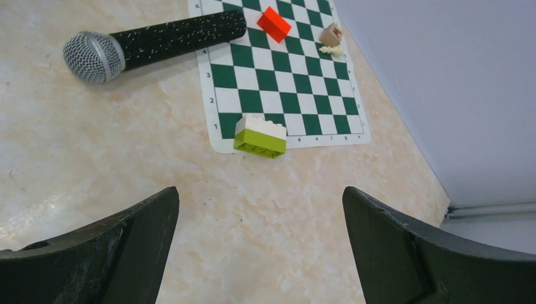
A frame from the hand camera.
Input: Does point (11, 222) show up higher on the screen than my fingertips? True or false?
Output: False
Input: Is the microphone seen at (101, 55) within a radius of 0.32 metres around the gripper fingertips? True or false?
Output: True
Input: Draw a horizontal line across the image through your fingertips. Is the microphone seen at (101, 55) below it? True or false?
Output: False
